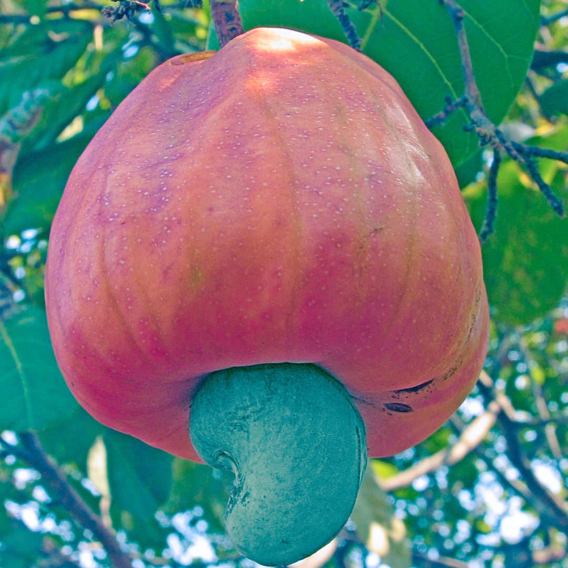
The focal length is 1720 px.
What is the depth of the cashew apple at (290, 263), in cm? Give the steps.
Edge pixels: (107, 118), (436, 429)
Real size ≈ 6.4 cm
Size in the image = √((436 − 107)² + (429 − 118)²) = 453 px
Depth = focal length × real size / size in the image = 1720 × 6.4 / 453 = 24.3 cm
